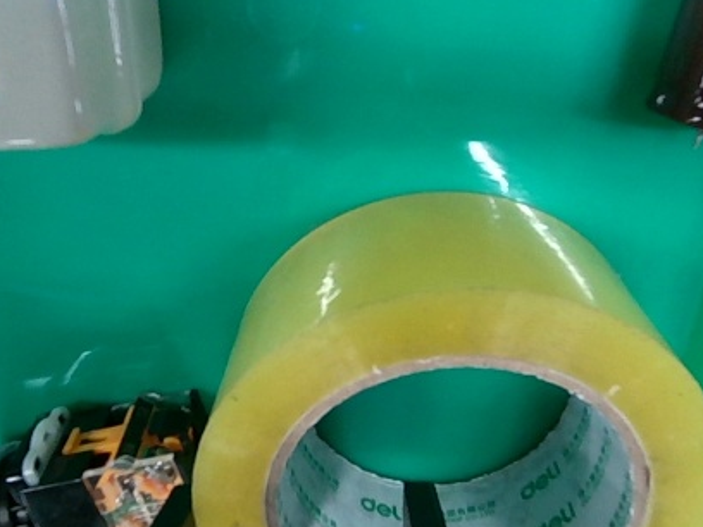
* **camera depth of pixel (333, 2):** 140 millimetres
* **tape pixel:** (481, 276)
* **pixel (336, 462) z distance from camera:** 192 millimetres
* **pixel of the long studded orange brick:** no long studded orange brick in view
